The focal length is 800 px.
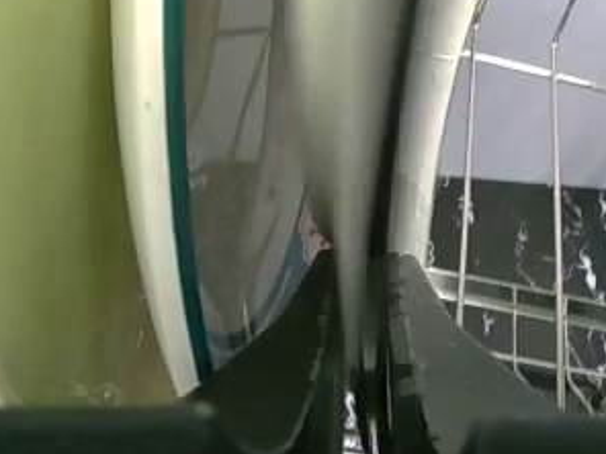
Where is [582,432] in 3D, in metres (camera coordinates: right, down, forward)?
(0.012, 0.009, 0.035)

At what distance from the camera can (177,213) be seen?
89 mm

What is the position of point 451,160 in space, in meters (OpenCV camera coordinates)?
(0.122, -0.055, 0.643)

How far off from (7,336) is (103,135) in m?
0.03

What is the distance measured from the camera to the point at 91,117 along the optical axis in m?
0.10

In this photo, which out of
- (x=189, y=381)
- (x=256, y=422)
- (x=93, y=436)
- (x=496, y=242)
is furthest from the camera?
(x=496, y=242)

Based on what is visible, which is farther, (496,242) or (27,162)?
(496,242)

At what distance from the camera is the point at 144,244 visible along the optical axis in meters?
0.09

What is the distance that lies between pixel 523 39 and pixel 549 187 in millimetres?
184

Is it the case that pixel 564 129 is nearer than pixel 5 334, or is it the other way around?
pixel 5 334

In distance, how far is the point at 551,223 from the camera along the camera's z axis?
0.65 m

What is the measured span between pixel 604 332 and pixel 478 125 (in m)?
0.19

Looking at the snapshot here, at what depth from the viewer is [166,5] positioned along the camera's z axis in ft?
0.26

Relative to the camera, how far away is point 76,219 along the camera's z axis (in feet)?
0.34

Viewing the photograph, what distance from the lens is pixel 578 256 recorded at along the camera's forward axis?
63.3cm

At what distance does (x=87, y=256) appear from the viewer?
10.6 cm

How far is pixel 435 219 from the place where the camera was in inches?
24.98

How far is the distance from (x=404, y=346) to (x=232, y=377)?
2.2 centimetres

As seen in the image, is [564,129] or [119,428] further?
[564,129]

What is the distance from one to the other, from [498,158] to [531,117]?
0.06 m

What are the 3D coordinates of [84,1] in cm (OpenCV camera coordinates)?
(-2.5, -2.6, 9.3)

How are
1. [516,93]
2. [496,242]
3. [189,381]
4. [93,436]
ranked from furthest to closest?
1. [496,242]
2. [516,93]
3. [189,381]
4. [93,436]

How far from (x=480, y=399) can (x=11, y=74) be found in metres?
0.06
